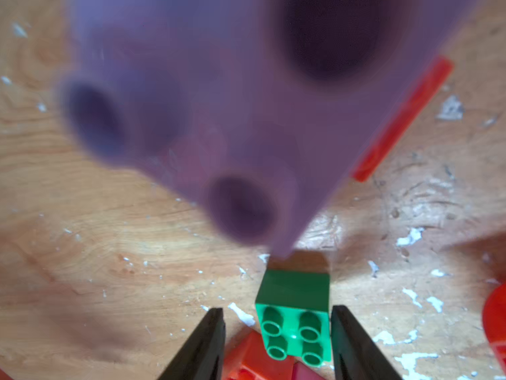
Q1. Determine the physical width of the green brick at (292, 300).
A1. About 33mm

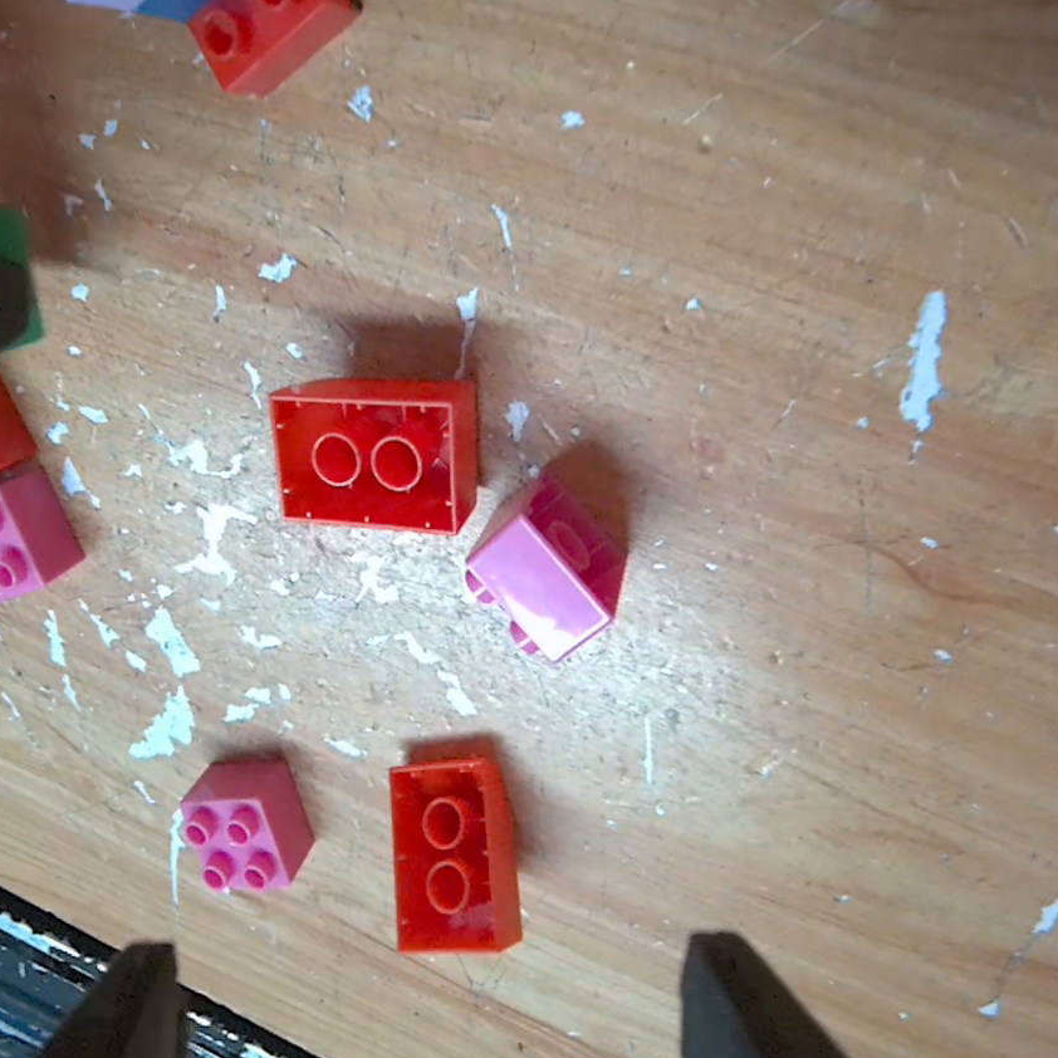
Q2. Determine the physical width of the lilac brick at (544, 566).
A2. About 33mm

